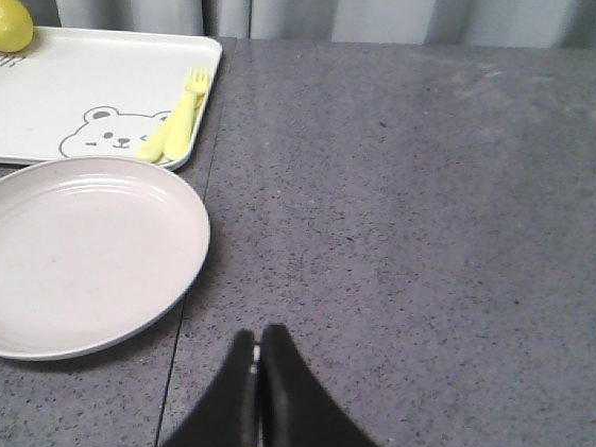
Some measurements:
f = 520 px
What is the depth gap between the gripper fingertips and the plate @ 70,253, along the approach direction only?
27.4 centimeters
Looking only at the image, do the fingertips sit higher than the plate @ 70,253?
no
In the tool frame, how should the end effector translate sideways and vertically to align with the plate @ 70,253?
14.9 centimeters to the left and 9.3 centimeters down
